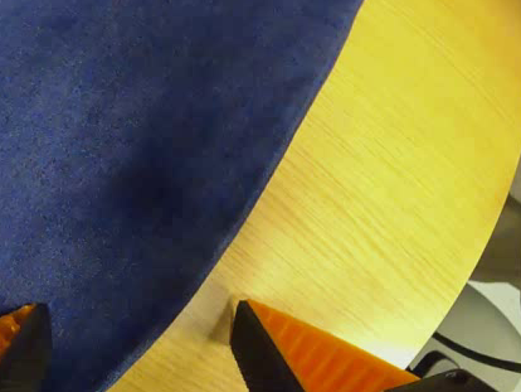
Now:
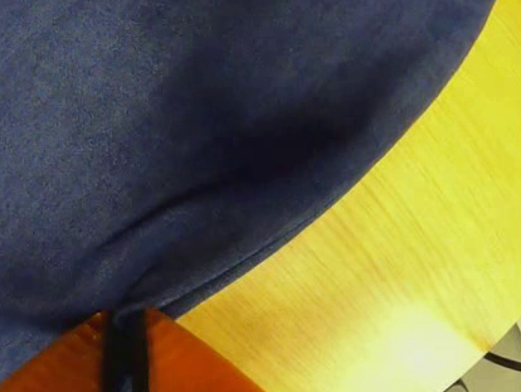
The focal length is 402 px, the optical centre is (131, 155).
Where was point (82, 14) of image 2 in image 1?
[7, 30]
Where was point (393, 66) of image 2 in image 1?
[280, 44]
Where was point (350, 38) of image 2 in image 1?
[238, 26]
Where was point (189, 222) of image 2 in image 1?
[112, 194]
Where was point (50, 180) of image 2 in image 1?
out of view
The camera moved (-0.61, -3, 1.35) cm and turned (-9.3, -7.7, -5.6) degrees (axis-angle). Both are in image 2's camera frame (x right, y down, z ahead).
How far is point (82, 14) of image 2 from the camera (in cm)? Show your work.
In image 1: (7, 30)
Lens distortion: too large to triangulate
Estimated depth ≈ 12.9 cm
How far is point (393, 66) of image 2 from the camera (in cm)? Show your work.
In image 1: (280, 44)
Lens distortion: too large to triangulate
Estimated depth ≈ 11.2 cm
